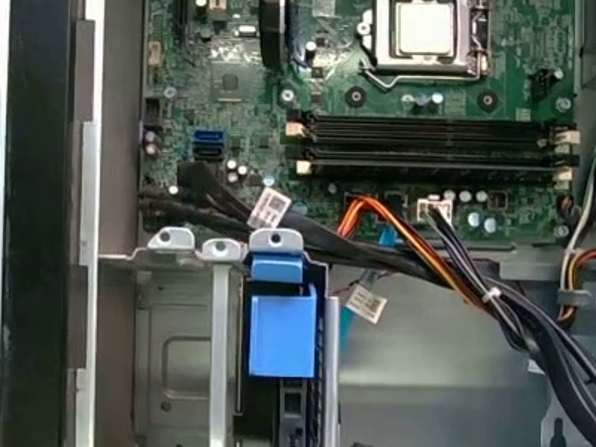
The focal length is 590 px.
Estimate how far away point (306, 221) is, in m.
0.265
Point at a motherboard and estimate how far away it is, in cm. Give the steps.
Location: (333, 64)
Endpoints: (145, 84), (572, 84)
Span in the image = 572 - 145 = 427 px
Physical span ≈ 24.4 cm
Depth = focal length · physical span / span in the image = 590 · 24.4 / 427 = 33.7 cm
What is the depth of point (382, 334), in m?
0.351
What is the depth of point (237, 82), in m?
0.333
